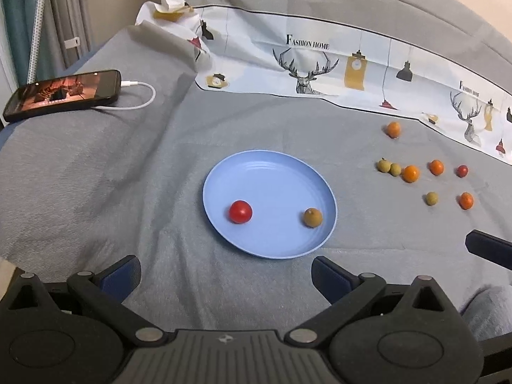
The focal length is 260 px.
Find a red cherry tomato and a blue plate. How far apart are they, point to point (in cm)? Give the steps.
Red cherry tomato: at (240, 211), depth ≈ 35.4 cm
Blue plate: at (270, 163), depth ≈ 43.5 cm
Offset in the image plane ≈ 9.3 cm
Depth offset = 43.5 − 35.4 = 8.1 cm
Distance = √(offset in the image plane² + depth offset²) = √(9.3² + 8.1²) = 12.3 cm
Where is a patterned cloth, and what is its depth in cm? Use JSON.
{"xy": [341, 64], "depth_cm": 62.9}
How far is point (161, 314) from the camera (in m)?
0.284
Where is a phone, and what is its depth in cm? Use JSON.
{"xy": [62, 94], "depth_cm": 26.3}
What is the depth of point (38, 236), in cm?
18.4
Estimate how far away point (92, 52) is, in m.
0.364
